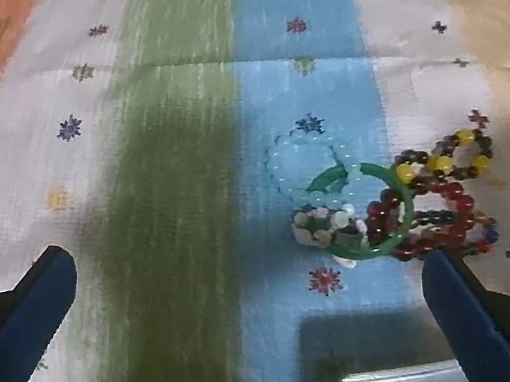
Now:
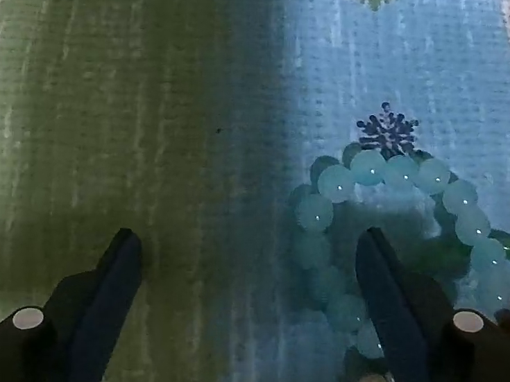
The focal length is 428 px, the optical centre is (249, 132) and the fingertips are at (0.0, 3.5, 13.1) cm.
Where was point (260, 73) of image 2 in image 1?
[253, 104]
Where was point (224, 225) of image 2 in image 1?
[237, 159]
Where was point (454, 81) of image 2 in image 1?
[343, 102]
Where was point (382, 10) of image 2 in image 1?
[309, 75]
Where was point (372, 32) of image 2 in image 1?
[304, 84]
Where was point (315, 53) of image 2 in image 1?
[277, 94]
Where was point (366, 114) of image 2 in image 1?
[300, 118]
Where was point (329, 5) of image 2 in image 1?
[283, 75]
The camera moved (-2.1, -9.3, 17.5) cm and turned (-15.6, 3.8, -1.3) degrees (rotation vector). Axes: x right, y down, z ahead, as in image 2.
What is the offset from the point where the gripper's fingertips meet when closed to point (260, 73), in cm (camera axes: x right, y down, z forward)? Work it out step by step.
Same point in image 1: (253, 104)
Lens distortion: small
Without the rotation = (253, 104) rotated by (15.6, -3.8, 1.3) degrees = (226, -19)
Shift in y = -19 - 73 = -92 px
Pixels from centre = -19 - 132 = -151 px
Depth = (focal length · move down - pixels from centre · move ahead) / shift = (428 · (-9.3) - (-151) · 17.5) / (-92) = (-3980.4 - (-2642.5)) / (-92) = -1337.9 / (-92) = 14.5 cm
Right of the camera = (x - centre x) · depth / focal length = (260 - 249) · 14.5 / 428 = 0.4 cm
Down from the camera = (y - centre y) · depth / focal length = (73 - 132) · 14.5 / 428 = -2.0 cm
From the fingertips = (right, down, depth) - fingertips = (0.4, -2.0, 14.5) - (0.0, 3.5, 13.1) = (0.4, -5.5, 1.4) cm
If I closed now, would that point be between the fingertips? no
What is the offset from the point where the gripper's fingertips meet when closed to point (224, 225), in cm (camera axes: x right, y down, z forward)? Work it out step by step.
Same point in image 1: (237, 159)
Lens distortion: small
Without the rotation = (237, 159) rotated by (15.6, -3.8, 1.3) degrees = (209, 40)
Shift in y = 40 - 225 = -185 px
Pixels from centre = 40 - 132 = -92 px
Depth = (focal length · move down - pixels from centre · move ahead) / shift = (428 · (-9.3) - (-92) · 17.5) / (-185) = (-3980.4 - (-1610)) / (-185) = -2370.4 / (-185) = 12.8 cm
Right of the camera = (x - centre x) · depth / focal length = (224 - 249) · 12.8 / 428 = -0.7 cm
Down from the camera = (y - centre y) · depth / focal length = (225 - 132) · 12.8 / 428 = 2.8 cm
From the fingertips = (right, down, depth) - fingertips = (-0.7, 2.8, 12.8) - (0.0, 3.5, 13.1) = (-0.7, -0.7, -0.3) cm
If I closed now, would that point be between the fingertips? yes
